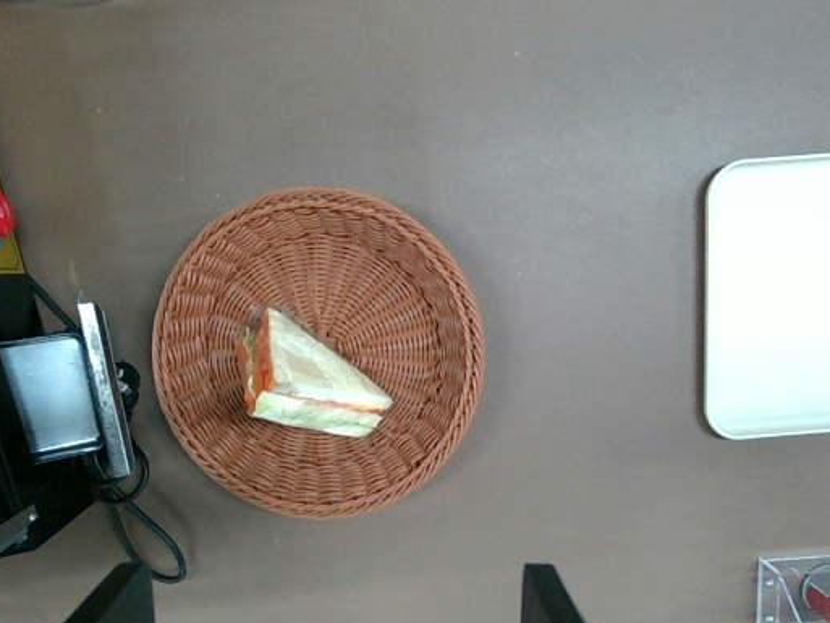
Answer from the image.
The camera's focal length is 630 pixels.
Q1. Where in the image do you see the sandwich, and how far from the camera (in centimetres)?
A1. (313,379), 50.9 cm

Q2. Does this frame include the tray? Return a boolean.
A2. true

